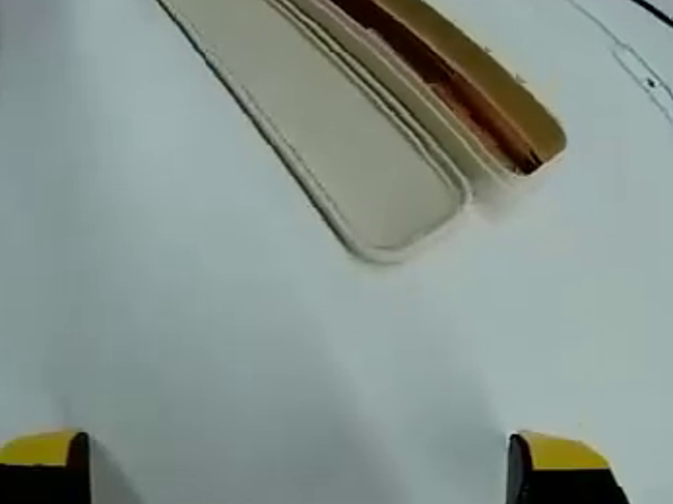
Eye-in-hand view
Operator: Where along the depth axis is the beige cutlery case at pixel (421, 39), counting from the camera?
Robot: About 185 mm.
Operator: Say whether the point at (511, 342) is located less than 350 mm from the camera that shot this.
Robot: Yes.
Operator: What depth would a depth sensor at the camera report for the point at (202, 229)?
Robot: About 142 mm.
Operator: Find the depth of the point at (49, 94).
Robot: About 159 mm.
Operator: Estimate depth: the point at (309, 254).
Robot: About 144 mm.
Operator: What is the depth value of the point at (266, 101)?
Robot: About 168 mm.
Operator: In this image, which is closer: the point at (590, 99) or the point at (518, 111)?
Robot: The point at (518, 111).
